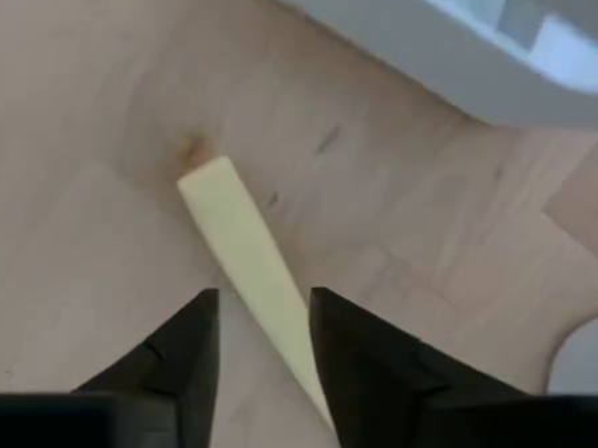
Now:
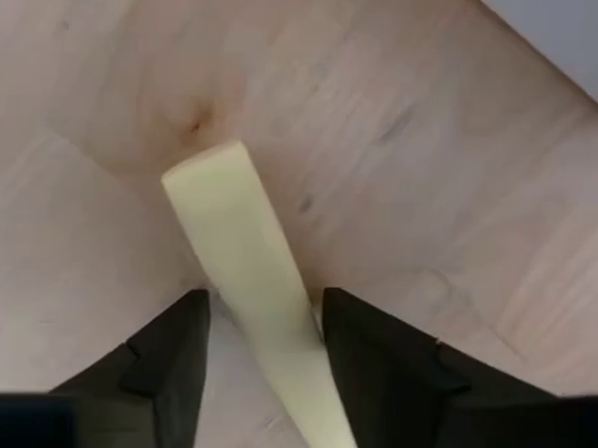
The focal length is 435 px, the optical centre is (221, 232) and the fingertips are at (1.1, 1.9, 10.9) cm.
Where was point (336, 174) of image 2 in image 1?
[291, 177]
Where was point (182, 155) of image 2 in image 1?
[186, 171]
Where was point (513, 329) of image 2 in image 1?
[444, 285]
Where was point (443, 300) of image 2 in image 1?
[385, 266]
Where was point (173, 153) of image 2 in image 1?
[179, 171]
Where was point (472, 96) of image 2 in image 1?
[378, 117]
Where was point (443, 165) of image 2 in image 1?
[366, 165]
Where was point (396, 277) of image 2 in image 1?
[347, 249]
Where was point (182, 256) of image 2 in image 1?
[191, 242]
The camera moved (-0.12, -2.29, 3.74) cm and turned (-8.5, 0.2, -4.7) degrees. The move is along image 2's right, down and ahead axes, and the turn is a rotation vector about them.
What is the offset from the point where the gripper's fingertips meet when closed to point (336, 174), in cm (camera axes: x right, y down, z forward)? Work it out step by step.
In image 1: (291, 177)
Lens distortion: small
With the camera's turn undone = (291, 177) rotated by (8.5, -0.2, 4.7) degrees = (299, 116)
Parallax in y = 116 - 174 = -58 px
Pixels from centre = 116 - 232 = -116 px
Depth = (focal length × move down - pixels from centre × move ahead) / parallax = (435 × (-2.29) - (-116) × 3.74) / (-58) = (-996.15 - (-433.84)) / (-58) = -562.31 / (-58) = 9.7 cm
Right of the camera = (x - centre x) × depth / focal length = (336 - 221) × 9.7 / 435 = 2.6 cm
Down from the camera = (y - centre y) × depth / focal length = (174 - 232) × 9.7 / 435 = -1.3 cm
From the fingertips = (right, down, depth) - fingertips = (2.6, -1.3, 9.7) - (1.1, 1.9, 10.9) = (1.5, -3.2, -1.2) cm
Between the fingers? no
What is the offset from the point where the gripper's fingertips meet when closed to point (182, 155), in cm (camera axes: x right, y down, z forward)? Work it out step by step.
In image 1: (186, 171)
Lens distortion: small
With the camera's turn undone = (186, 171) rotated by (8.5, -0.2, 4.7) degrees = (191, 100)
Parallax in y = 100 - 155 = -55 px
Pixels from centre = 100 - 232 = -132 px
Depth = (focal length × move down - pixels from centre × move ahead) / parallax = (435 × (-2.29) - (-132) × 3.74) / (-55) = (-996.15 - (-493.68)) / (-55) = -502.47 / (-55) = 9.1 cm
Right of the camera = (x - centre x) × depth / focal length = (182 - 221) × 9.1 / 435 = -0.8 cm
Down from the camera = (y - centre y) × depth / focal length = (155 - 232) × 9.1 / 435 = -1.6 cm
From the fingertips = (right, down, depth) - fingertips = (-0.8, -1.6, 9.1) - (1.1, 1.9, 10.9) = (-1.9, -3.5, -1.8) cm
Between the fingers? no
